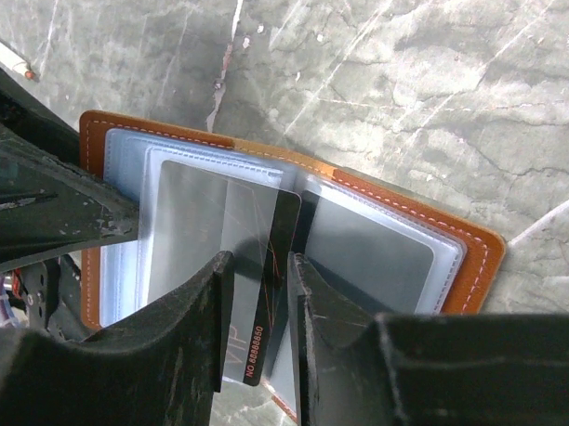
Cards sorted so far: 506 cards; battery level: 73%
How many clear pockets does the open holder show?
It shows two clear pockets.
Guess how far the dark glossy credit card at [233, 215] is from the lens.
Estimated at 14.8 cm.
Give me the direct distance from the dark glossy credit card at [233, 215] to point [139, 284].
It comes to 5.4 cm.
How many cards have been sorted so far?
506 cards have been sorted so far.
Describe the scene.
Black gripper fingers reach in from the left and bottom over an open holder with a brown stitched edge. A card with a black stripe sits at one of its clear pockets. It all rests on a grey, marbled surface with pale streaks.
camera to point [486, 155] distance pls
About 11.1 cm from the camera.
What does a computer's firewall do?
It filters network traffic to block unwanted connections.
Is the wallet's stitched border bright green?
No, the stitched border is brown.
